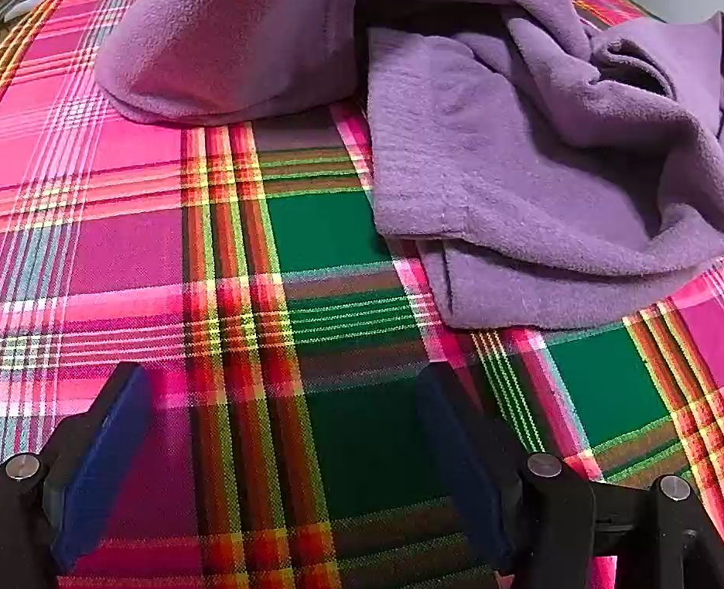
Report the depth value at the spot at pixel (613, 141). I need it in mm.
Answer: 164 millimeters
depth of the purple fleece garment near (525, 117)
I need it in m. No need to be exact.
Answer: 0.19 meters
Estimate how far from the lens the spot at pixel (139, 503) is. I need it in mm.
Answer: 101 millimeters
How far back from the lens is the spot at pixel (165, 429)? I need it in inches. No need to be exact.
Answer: 5 inches
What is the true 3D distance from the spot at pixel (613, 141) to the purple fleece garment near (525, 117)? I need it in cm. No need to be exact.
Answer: 4 centimeters
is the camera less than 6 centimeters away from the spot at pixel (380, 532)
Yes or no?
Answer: no
